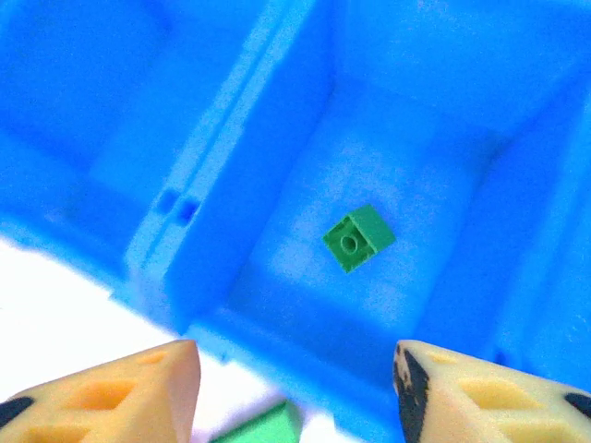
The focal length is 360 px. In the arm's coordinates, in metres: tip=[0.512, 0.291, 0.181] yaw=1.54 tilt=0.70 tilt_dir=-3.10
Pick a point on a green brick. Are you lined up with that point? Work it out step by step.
Green brick: pixel (362, 234)
Where the gripper would land if it went straight down: (311, 329)
Error right in the picture ≈ 0.035 m
Error up in the picture ≈ 0.061 m
Picture right, in the arm's axes = (cos(yaw), sin(yaw)) = (cos(1.54), sin(1.54)) = (0.031, 1.000)
Picture up, in the arm's axes = (-sin(yaw), cos(yaw)) = (-1.000, 0.031)
Move = error right · picture right + error up · picture up = 0.035 · (0.031, 1.000) + 0.061 · (-1.000, 0.031) = (-0.060, 0.037) m
Target = tip + move = (0.512, 0.291) + (-0.060, 0.037) = (0.452, 0.328) m
Distance to move = √((-0.060)² + 0.037²) = 0.070 m
Lined up (within 0.02 m)? 0.070 ≥ 0.02, so no
